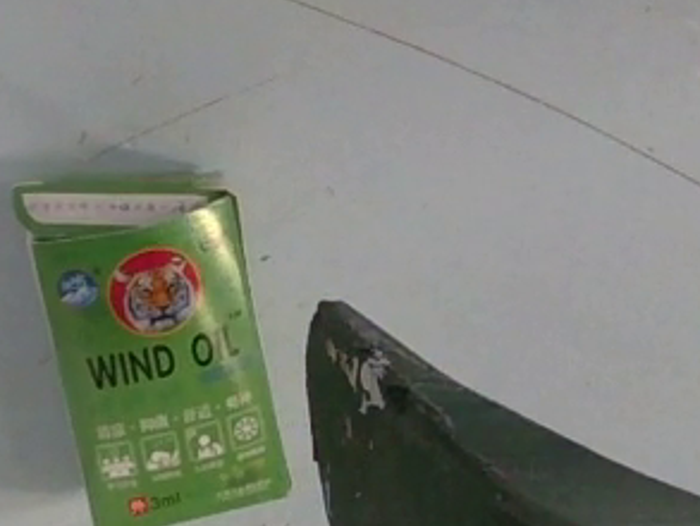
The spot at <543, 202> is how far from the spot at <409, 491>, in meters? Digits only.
0.110
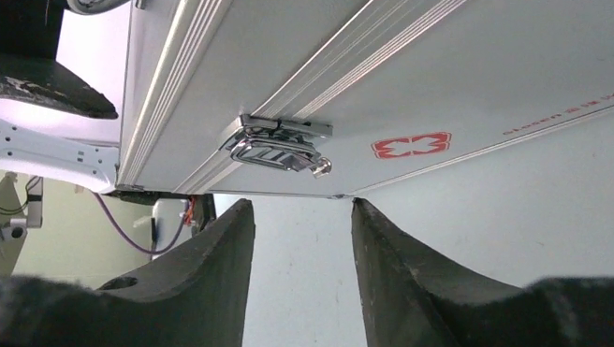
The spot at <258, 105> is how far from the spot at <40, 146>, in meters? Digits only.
0.526
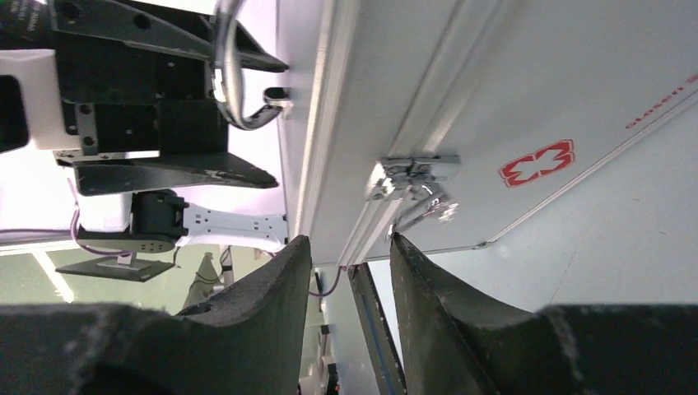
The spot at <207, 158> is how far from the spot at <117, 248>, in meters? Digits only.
0.383
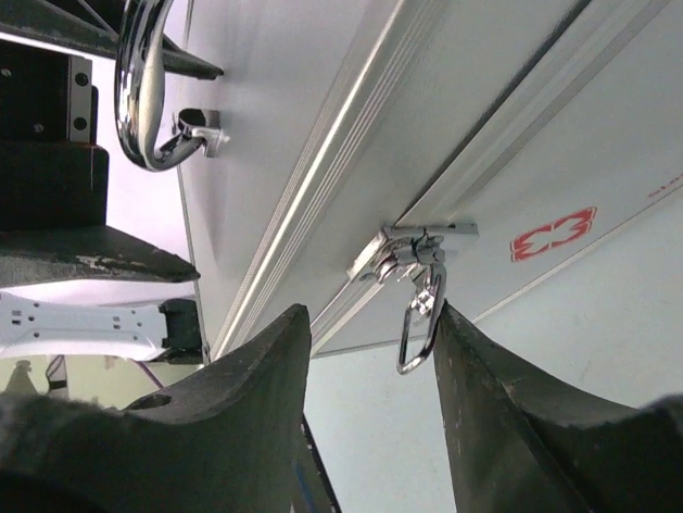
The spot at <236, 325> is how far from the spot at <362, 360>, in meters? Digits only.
0.264
